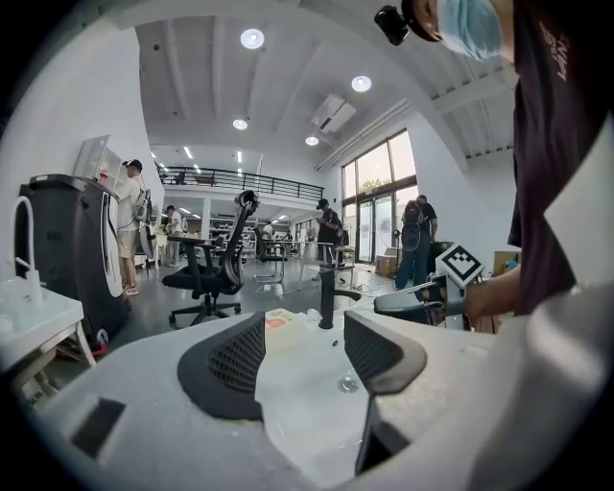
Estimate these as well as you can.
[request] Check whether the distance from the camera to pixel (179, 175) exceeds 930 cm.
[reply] No.
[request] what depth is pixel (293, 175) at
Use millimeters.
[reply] Maybe 6611 mm.
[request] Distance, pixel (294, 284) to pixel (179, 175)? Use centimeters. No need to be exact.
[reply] I get 652 cm.
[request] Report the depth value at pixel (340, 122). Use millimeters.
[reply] Approximately 4433 mm.
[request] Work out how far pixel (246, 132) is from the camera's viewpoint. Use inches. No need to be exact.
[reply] Approximately 204 in.
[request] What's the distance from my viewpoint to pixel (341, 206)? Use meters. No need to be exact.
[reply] 6.33 m or so.
